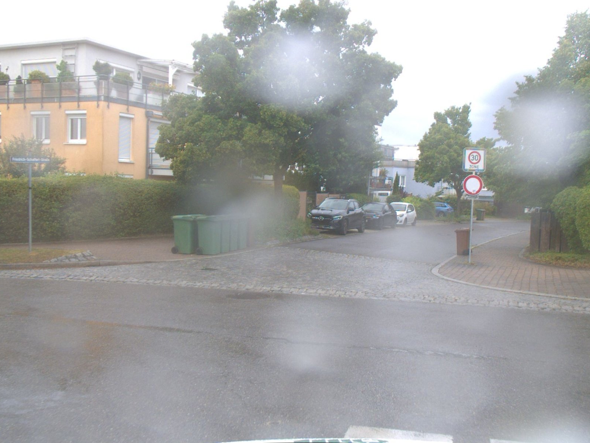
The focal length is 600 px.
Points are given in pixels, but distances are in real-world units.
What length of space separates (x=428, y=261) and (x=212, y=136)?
7.76 meters

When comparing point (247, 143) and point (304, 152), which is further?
point (304, 152)

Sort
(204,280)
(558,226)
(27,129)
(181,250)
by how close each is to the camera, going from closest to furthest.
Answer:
1. (204,280)
2. (181,250)
3. (558,226)
4. (27,129)

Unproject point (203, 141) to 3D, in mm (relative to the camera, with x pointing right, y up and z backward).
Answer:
(-3089, 2560, -20126)

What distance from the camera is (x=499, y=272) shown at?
15.7m

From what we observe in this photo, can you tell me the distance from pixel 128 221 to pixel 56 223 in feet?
7.77

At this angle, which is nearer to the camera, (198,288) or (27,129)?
(198,288)

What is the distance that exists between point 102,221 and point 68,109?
29.8ft

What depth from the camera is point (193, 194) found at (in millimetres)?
22985

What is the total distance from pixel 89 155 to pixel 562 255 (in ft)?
66.2

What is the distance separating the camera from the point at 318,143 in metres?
24.5

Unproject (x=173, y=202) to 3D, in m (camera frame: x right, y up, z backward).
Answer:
(-4.49, 0.68, -22.19)

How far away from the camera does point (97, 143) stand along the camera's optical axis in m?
27.1

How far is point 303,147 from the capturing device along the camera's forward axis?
23.3 meters

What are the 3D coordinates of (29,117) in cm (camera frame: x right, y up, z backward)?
(-1283, 479, -2908)

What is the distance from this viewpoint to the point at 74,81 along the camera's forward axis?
29881mm

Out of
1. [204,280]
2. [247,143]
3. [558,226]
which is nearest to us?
[204,280]

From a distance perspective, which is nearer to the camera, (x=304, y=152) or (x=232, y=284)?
(x=232, y=284)

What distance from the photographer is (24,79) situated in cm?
3200

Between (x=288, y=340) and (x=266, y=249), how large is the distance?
39.6ft

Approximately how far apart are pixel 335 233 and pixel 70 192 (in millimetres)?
11778

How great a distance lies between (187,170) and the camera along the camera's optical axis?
19560 millimetres

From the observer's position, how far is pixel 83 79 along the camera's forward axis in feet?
97.8
